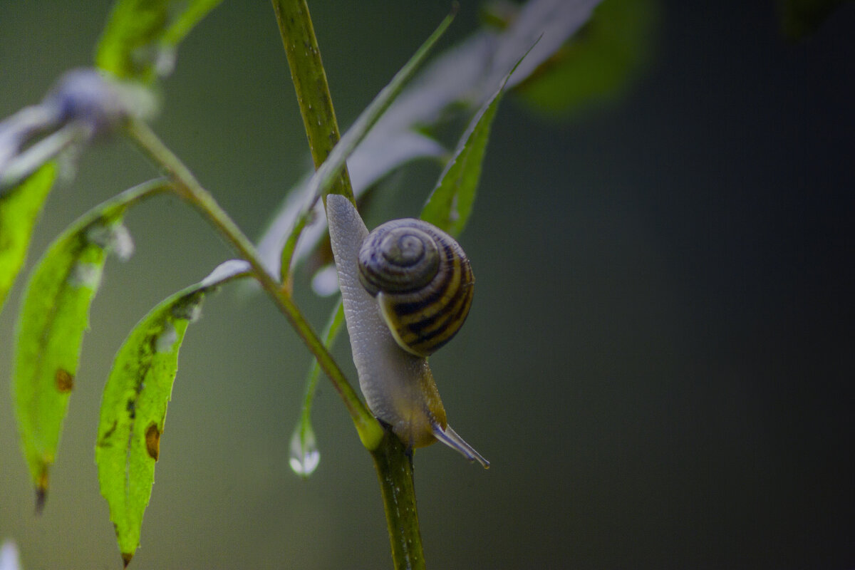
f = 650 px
The distance between the lens and the snail @ [401, 317] is 10.4 centimetres.
The picture puts the striped snail shell @ [416, 283] at a depth of 10.3 centimetres.
A straight line from point [124, 65] to the striped snail shell @ [416, 283] would be 5.0 centimetres long.
The range from the camera to point [112, 239] is 7.8 centimetres.
From the look of it, point [131, 28] is 7.8 centimetres from the camera.
In camera coordinates, point [367, 172] has a depth of 11.7 centimetres.
